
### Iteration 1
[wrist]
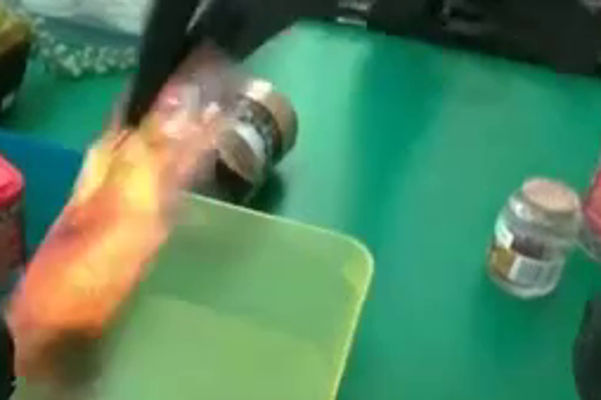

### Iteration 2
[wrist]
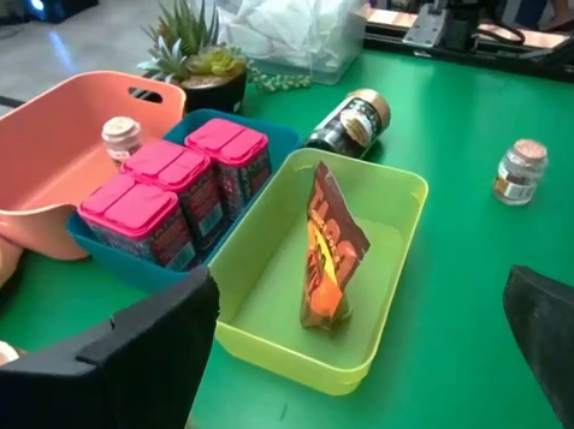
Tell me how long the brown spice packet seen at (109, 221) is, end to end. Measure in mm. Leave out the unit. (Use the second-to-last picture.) 97
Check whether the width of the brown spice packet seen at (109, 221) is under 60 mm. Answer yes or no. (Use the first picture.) Yes.
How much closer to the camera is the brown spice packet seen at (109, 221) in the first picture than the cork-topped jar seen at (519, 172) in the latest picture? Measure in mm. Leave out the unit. 173
